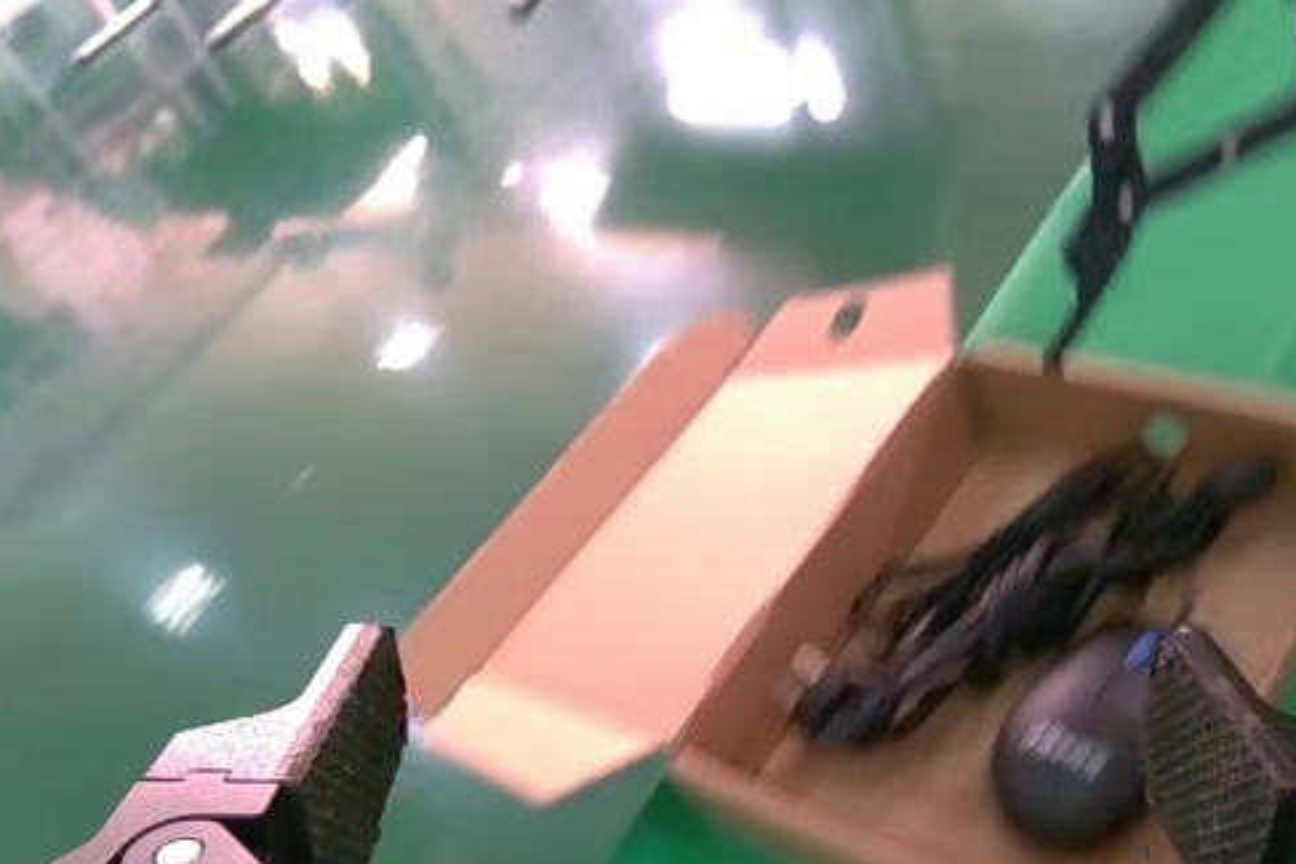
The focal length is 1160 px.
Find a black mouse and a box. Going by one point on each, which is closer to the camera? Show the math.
Black mouse: pixel (1065, 756), depth ≈ 40.8 cm
Box: pixel (806, 449), depth ≈ 56.7 cm
Depths: 40.8 < 56.7
Closer to the camera: black mouse
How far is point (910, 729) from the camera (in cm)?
46.3
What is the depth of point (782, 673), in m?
0.478
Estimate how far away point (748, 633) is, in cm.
46.5
